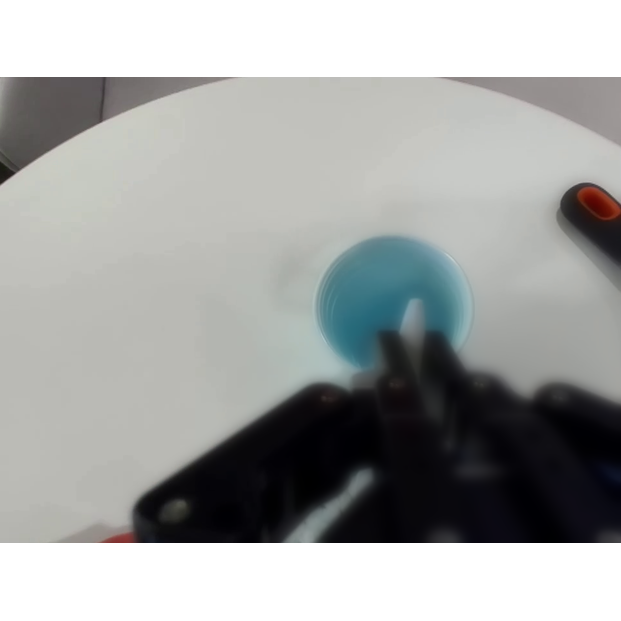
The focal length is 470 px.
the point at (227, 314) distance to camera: 44.2 centimeters
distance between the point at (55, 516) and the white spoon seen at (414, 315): 37.9 centimeters
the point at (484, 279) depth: 41.0 centimeters
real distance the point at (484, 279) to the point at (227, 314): 23.3 centimeters
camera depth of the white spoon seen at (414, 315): 17.2 centimeters
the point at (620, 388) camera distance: 35.9 centimeters
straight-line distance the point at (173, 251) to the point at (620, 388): 41.1 centimeters
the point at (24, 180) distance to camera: 55.3 centimeters
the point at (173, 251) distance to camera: 47.9 centimeters
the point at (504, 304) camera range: 39.9 centimeters
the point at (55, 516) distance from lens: 40.1 centimeters
